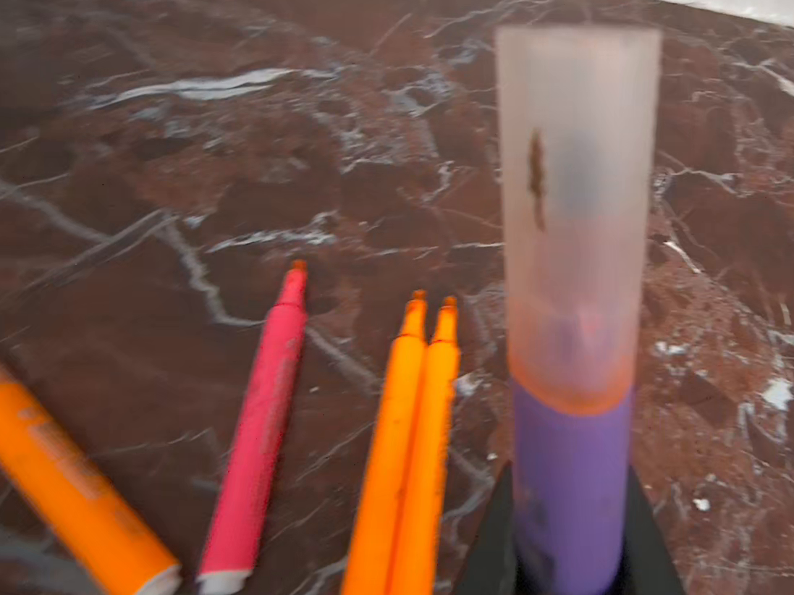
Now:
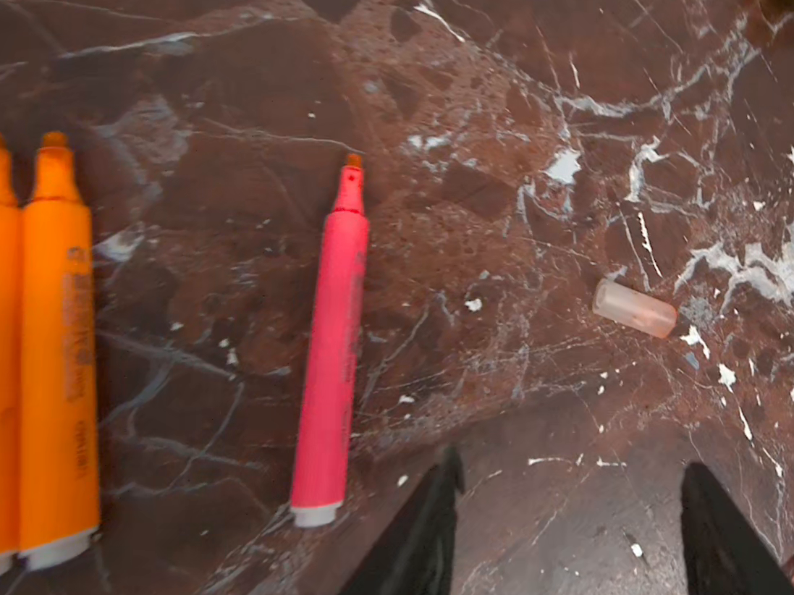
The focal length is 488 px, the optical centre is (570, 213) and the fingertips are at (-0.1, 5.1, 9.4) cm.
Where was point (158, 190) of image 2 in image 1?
[494, 347]
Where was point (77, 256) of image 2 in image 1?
[449, 386]
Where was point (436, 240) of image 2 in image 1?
[673, 435]
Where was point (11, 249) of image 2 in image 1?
[419, 373]
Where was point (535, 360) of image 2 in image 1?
[754, 578]
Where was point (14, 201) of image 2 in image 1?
[425, 339]
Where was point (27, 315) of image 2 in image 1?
[421, 423]
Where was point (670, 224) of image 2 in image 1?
out of view
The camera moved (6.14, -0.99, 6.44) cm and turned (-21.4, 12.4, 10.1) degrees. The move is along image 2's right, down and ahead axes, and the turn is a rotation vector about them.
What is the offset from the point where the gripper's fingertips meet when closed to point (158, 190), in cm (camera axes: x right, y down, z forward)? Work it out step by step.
In image 1: (494, 347)
Lens distortion: small
Without the rotation = (494, 347) rotated by (21.4, -12.4, -10.1) degrees = (394, 185)
Shift in x = 394 − 158 = 236 px
Pixels from centre = 394 − 570 = -176 px
Depth = (focal length × move right − pixels from centre × move ahead) ÷ shift = (488 × 6.14 − (-176) × 6.44) ÷ 236 = (2996.32 − (-1133.44)) ÷ 236 = 4129.76 ÷ 236 = 17.5 cm
Right of the camera = (x − centre x) × depth ÷ focal length = (158 − 570) × 17.5 ÷ 488 = -14.8 cm
Down from the camera = (y − centre y) × depth ÷ focal length = (190 − 213) × 17.5 ÷ 488 = -0.8 cm
From the fingertips = (right, down, depth) − fingertips = (-14.8, -0.8, 17.5) − (-0.1, 5.1, 9.4) = (-14.7, -5.9, 8.1) cm
Would closing now pinch that exact spot? no
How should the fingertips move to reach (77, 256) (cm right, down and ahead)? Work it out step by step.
In image 1: (449, 386)
Lens distortion: small
Without the rotation = (449, 386) rotated by (21.4, -12.4, -10.1) degrees = (358, 230)
Shift in x = 358 − 77 = 281 px
Pixels from centre = 358 − 570 = -212 px
Depth = (focal length × move right − pixels from centre × move ahead) ÷ shift = (488 × 6.14 − (-212) × 6.44) ÷ 281 = (2996.32 − (-1365.28)) ÷ 281 = 4361.6 ÷ 281 = 15.5 cm
Right of the camera = (x − centre x) × depth ÷ focal length = (77 − 570) × 15.5 ÷ 488 = -15.7 cm
Down from the camera = (y − centre y) × depth ÷ focal length = (256 − 213) × 15.5 ÷ 488 = 1.4 cm
From the fingertips = (right, down, depth) − fingertips = (-15.7, 1.4, 15.5) − (-0.1, 5.1, 9.4) = (-15.6, -3.7, 6.1) cm
Would closing now pinch that exact spot? no
